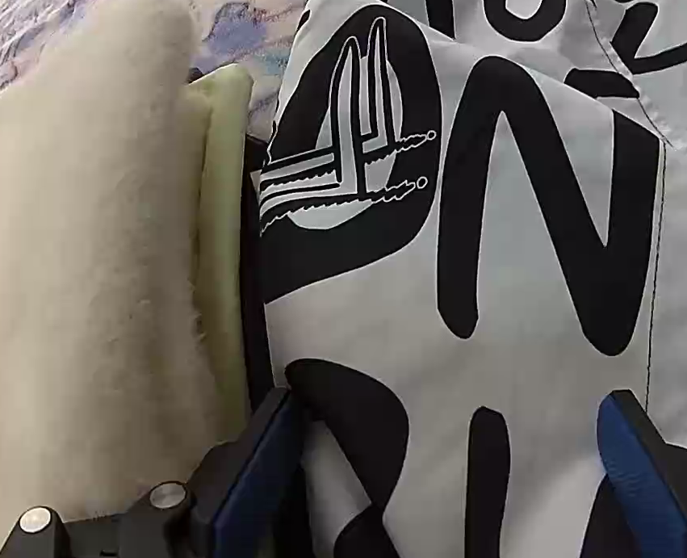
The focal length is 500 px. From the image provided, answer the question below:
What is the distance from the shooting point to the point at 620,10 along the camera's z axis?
15.5 cm

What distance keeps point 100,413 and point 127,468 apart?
0.012 metres

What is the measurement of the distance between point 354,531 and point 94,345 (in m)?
0.073

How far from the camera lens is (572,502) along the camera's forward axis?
9.6cm

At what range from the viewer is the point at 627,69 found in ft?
0.482

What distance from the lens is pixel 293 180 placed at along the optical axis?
145 mm

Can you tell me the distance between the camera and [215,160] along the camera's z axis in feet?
0.450

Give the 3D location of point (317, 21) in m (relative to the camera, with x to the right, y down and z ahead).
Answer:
(-0.013, -0.090, 0.159)

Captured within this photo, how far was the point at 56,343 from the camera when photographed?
9.2 cm

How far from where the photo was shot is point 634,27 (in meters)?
0.152

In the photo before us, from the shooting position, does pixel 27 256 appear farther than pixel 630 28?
No

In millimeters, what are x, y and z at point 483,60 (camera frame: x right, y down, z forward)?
(41, -67, 138)

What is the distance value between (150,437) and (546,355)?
91 millimetres

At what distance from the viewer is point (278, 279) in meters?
0.132

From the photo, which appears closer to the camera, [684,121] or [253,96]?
[684,121]

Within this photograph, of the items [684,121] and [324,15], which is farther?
[324,15]

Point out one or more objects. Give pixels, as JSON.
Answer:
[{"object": "cream folded blanket", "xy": [3, 288]}]
